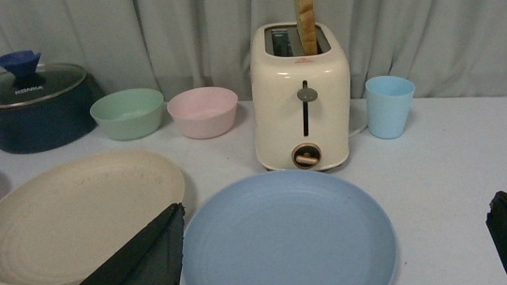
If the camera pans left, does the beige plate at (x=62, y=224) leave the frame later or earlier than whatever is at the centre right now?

Later.

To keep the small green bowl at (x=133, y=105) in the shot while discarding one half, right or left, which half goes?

Right.

